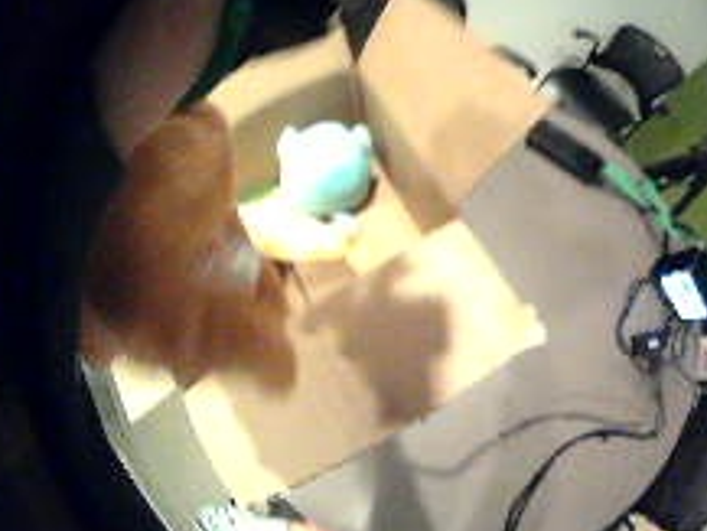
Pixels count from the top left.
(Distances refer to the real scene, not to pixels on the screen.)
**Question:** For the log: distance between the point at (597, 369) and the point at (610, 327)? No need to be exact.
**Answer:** around 0.07 m

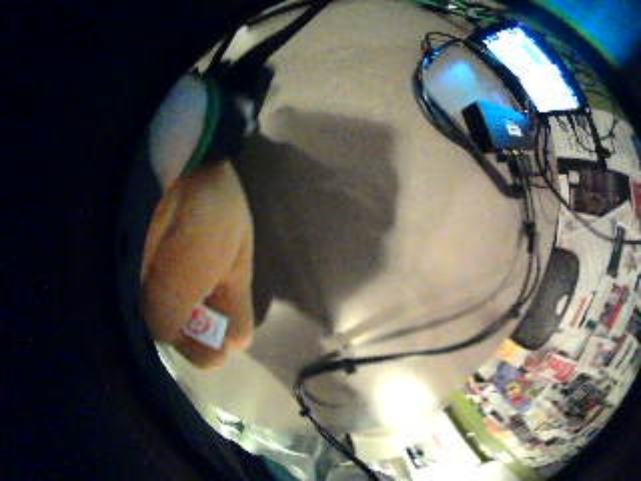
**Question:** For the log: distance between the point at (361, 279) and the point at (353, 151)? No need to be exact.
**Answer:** around 0.07 m

